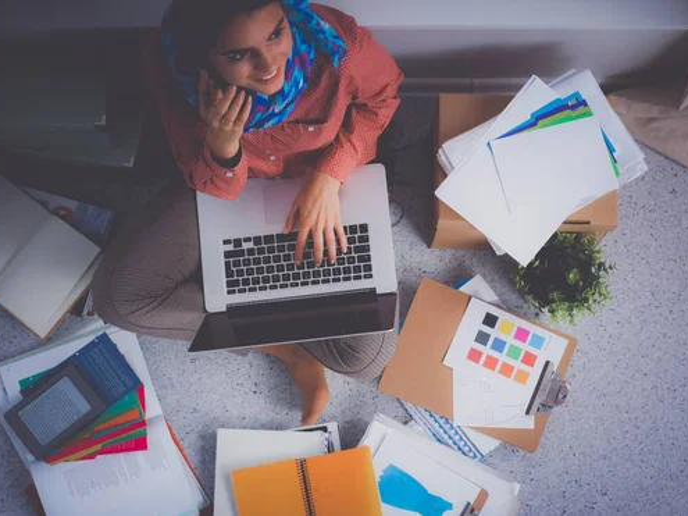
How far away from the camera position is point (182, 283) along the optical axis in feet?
4.05

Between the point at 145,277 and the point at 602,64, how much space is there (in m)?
1.14

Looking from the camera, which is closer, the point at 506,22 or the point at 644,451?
the point at 506,22

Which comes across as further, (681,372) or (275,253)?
(681,372)

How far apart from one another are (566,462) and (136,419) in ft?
3.50

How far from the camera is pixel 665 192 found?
154 centimetres

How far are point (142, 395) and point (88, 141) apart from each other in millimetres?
625

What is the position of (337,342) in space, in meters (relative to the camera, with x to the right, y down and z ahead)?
(-0.02, 0.18, 1.28)

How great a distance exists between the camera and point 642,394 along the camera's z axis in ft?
4.91

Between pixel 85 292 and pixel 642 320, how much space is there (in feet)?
4.62

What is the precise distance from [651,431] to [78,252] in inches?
58.6

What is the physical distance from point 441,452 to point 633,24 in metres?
1.02

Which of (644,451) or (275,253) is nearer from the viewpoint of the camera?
(275,253)

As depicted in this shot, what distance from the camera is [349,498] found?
1.36 metres

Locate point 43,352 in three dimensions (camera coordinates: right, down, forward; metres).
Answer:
(-0.75, 0.24, 1.46)

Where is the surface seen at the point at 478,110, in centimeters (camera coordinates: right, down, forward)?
(30, -32, 129)

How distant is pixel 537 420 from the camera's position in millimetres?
1409

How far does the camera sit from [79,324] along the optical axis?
1.48 metres

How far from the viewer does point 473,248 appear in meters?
1.51

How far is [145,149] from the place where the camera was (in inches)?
55.3

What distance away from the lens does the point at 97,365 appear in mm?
1439
